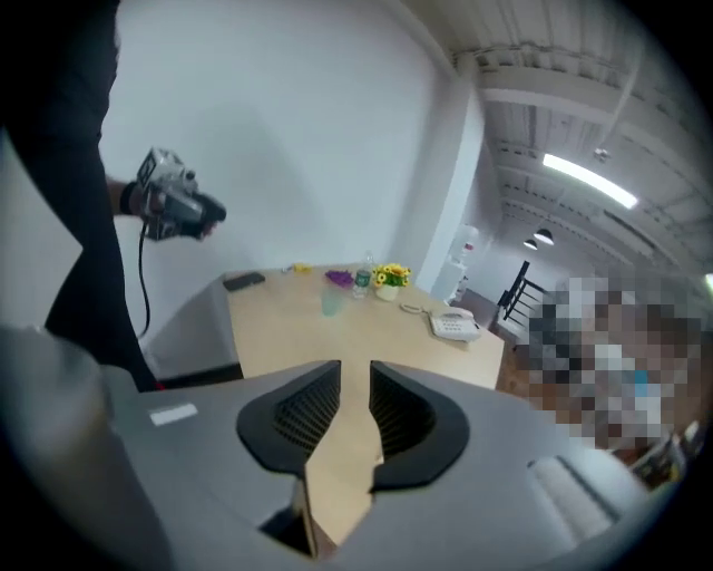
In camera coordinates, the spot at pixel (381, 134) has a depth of 32 in.
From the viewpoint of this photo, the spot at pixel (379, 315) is 27 in away.
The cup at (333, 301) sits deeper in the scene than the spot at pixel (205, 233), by 13 in.
